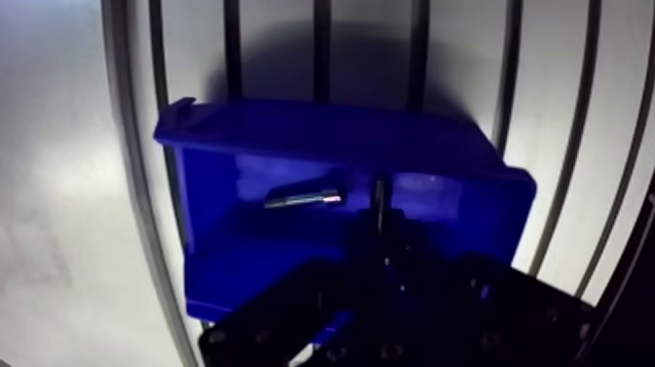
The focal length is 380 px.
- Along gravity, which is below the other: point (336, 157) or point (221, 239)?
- Point (221, 239).
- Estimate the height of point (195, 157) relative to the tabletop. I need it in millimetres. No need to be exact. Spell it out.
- Twenty-three millimetres.
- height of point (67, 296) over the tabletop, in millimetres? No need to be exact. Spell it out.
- Zero millimetres.
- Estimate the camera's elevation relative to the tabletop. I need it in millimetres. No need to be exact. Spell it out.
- One hundred ninety-one millimetres.
